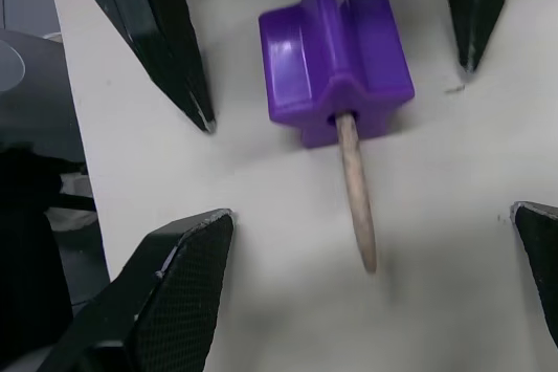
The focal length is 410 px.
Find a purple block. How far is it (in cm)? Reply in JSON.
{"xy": [333, 58], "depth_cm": 8.8}
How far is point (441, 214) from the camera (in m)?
0.105
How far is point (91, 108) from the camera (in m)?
0.120
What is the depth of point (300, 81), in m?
0.095
